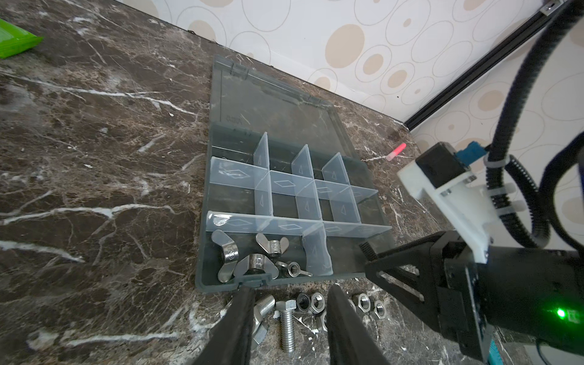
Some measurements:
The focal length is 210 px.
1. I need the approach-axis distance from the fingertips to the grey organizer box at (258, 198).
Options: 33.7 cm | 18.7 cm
18.7 cm
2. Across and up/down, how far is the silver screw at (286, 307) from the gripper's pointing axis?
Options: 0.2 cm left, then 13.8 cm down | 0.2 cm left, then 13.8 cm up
0.2 cm left, then 13.8 cm down
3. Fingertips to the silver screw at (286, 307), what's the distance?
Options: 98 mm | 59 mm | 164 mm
164 mm
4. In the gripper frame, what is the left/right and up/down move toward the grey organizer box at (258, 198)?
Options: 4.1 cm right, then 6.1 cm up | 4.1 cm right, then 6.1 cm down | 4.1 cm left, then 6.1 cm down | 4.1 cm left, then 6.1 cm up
4.1 cm left, then 6.1 cm down
